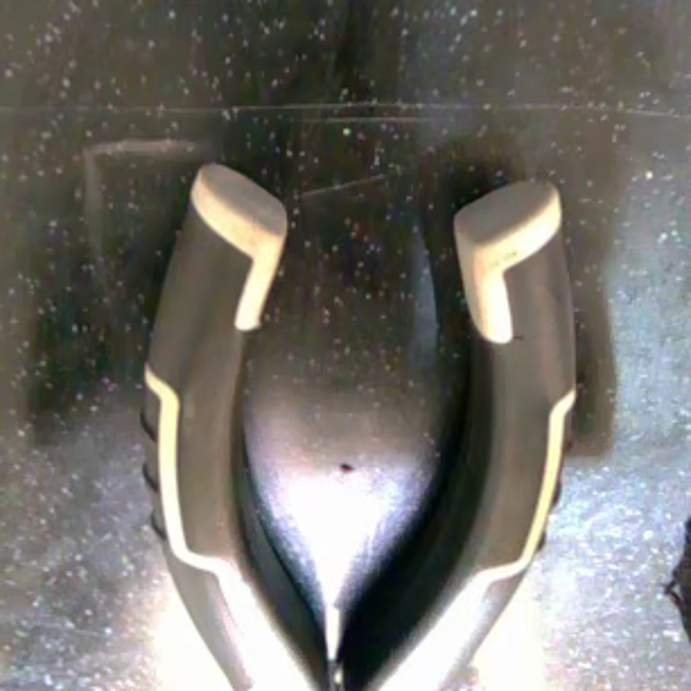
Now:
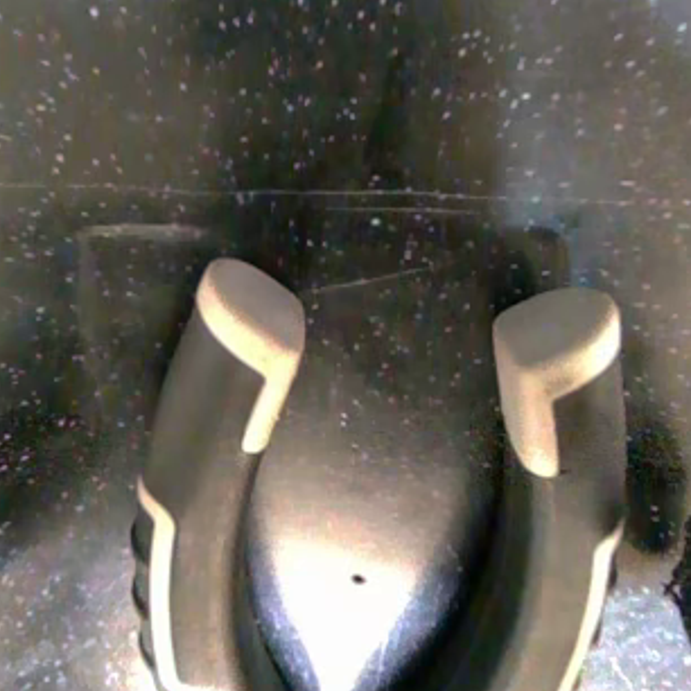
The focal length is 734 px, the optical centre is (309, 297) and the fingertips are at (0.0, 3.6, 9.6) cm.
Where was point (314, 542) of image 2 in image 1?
[305, 434]
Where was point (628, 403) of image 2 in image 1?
[578, 289]
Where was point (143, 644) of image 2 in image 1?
[155, 520]
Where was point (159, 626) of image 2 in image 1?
[168, 499]
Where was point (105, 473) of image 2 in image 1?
[114, 374]
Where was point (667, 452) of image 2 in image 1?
[618, 338]
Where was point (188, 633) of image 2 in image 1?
[194, 503]
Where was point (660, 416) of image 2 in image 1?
[609, 304]
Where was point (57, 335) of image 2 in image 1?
[68, 246]
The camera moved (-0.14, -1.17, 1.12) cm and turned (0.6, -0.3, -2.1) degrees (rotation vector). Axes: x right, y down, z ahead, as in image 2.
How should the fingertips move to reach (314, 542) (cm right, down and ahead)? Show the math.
In image 1: (305, 434)
Lens distortion: small
Corrected for the turn = (305, 434) rotated by (-0.6, 0.3, 2.1) degrees = (304, 442)
Disparity in y = 442 - 542 = -100 px
Pixels from centre = 442 - 297 = 145 px
Depth = (focal length * move down - pixels from centre * move ahead) / disparity = (734 * (-1.17) - 145 * 1.12) / (-100) = (-858.78 - 162.4) / (-100) = -1021.18 / (-100) = 10.2 cm
Right of the camera = (x - centre x) * depth / focal length = (314 - 309) * 10.2 / 734 = 0.1 cm
Down from the camera = (y - centre y) * depth / focal length = (542 - 297) * 10.2 / 734 = 3.4 cm
From the fingertips = (right, down, depth) - fingertips = (0.1, 3.4, 10.2) - (0.0, 3.6, 9.6) = (0.1, -0.2, 0.6) cm
Between the fingers? maybe
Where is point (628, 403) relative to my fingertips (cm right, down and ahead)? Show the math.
In image 1: (578, 289)
Lens distortion: small
Corrected for the turn = (578, 289) rotated by (-0.6, 0.3, 2.1) degrees = (582, 307)
Disparity in y = 307 - 403 = -96 px
Pixels from centre = 307 - 297 = 10 px
Depth = (focal length * move down - pixels from centre * move ahead) / disparity = (734 * (-1.17) - 10 * 1.12) / (-96) = (-858.78 - 11.2) / (-96) = -869.98 / (-96) = 9.1 cm
Right of the camera = (x - centre x) * depth / focal length = (628 - 309) * 9.1 / 734 = 4.0 cm
Down from the camera = (y - centre y) * depth / focal length = (403 - 297) * 9.1 / 734 = 1.3 cm
From the fingertips = (right, down, depth) - fingertips = (4.0, 1.3, 9.1) - (0.0, 3.6, 9.6) = (4.0, -2.3, -0.5) cm
Between the fingers? no
